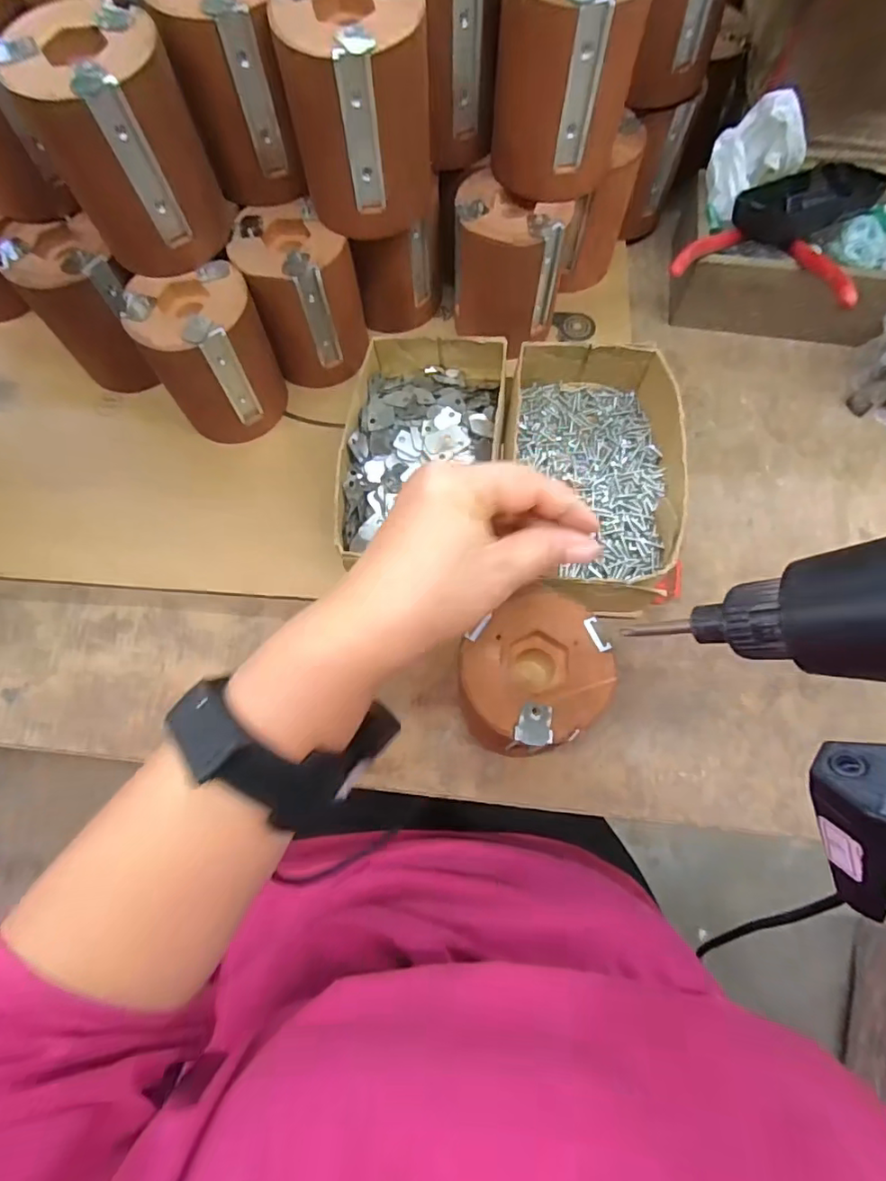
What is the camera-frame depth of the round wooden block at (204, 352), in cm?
39.4
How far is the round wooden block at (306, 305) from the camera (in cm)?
40.8
